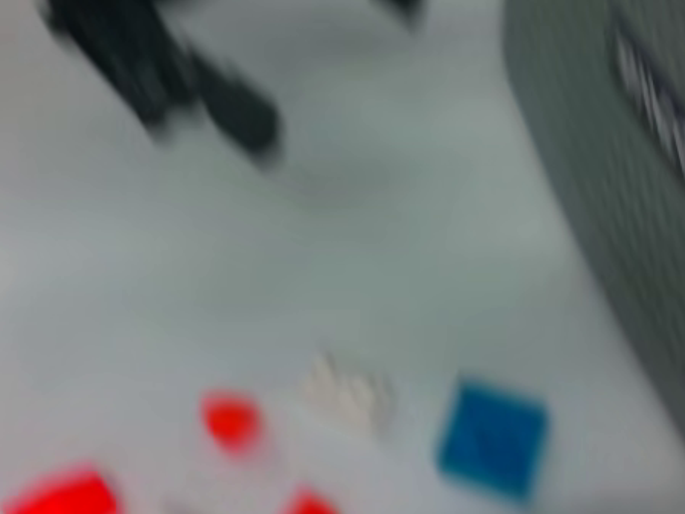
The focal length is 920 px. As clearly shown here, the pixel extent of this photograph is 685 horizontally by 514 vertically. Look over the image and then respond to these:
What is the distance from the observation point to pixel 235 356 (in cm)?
34.9

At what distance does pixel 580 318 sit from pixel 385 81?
0.145 meters

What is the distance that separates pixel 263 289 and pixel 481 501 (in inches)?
4.60

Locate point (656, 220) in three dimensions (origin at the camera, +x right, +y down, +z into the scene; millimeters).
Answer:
(92, -11, 275)

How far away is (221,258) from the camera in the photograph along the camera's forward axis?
374mm

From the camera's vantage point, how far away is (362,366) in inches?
13.45

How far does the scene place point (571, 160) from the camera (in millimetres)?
332

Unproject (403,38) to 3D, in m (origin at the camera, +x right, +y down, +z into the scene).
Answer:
(0.029, -0.102, 0.434)

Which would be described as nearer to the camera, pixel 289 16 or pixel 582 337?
pixel 582 337

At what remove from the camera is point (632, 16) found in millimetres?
254

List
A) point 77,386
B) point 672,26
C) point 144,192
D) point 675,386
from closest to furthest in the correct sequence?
point 672,26
point 675,386
point 77,386
point 144,192

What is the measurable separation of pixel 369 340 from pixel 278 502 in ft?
0.226

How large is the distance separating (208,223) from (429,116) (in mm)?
108

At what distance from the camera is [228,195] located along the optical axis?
1.286 ft

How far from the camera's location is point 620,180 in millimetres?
292

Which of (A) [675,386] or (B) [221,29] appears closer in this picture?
(A) [675,386]

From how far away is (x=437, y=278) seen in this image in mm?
360

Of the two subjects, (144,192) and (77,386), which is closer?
(77,386)

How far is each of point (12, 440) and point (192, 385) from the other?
0.222 feet

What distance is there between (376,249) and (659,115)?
14.1 centimetres

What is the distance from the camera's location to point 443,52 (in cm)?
42.7

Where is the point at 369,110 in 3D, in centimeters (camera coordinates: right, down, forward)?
(1.2, -6.5, 41.2)

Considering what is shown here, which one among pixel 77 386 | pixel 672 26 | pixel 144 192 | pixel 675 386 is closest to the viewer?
pixel 672 26
